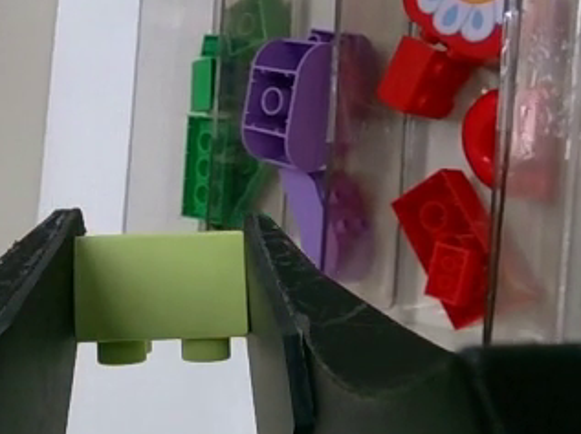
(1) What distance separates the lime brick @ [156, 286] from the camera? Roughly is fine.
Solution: Approximately 13 cm
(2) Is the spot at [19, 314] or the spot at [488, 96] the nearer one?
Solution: The spot at [19, 314]
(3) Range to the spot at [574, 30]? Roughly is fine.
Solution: Approximately 31 cm
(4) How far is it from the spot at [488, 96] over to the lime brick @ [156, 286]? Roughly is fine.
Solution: Approximately 24 cm
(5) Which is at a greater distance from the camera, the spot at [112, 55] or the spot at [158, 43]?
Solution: The spot at [112, 55]
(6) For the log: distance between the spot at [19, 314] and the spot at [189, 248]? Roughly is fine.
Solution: Approximately 4 cm
